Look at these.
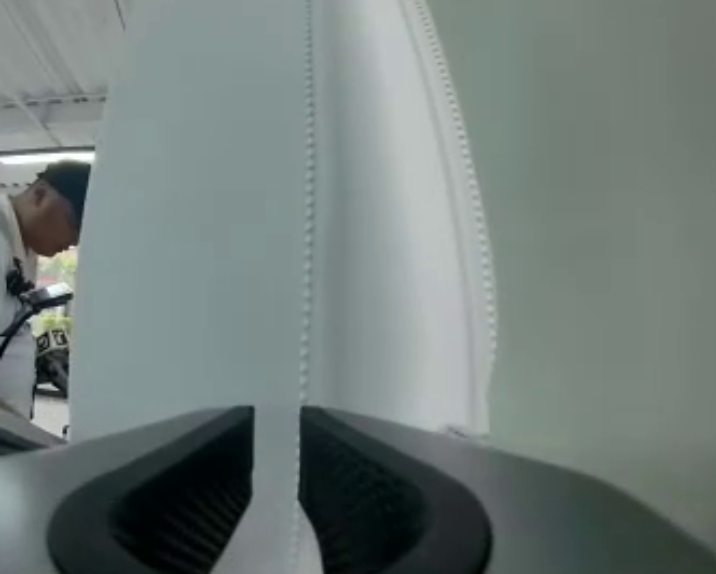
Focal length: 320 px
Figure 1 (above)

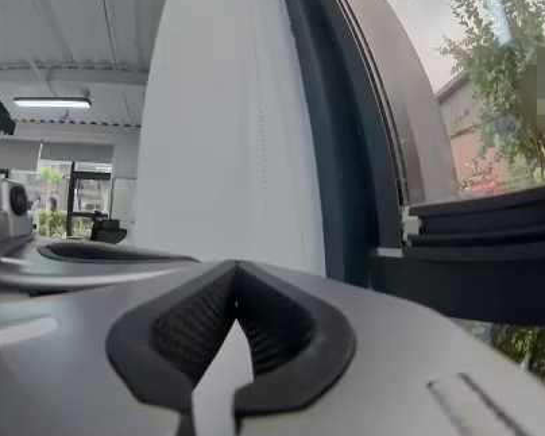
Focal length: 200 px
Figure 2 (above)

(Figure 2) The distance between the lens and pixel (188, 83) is 191 mm.
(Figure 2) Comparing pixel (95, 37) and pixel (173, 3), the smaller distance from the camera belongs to pixel (173, 3).
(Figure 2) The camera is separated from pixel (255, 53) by 235 mm.
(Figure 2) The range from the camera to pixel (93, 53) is 1251 mm.
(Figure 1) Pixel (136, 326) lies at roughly 123 mm from the camera.
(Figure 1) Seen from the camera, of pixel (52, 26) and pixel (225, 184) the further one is pixel (52, 26).
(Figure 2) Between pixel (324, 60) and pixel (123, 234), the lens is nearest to pixel (324, 60).
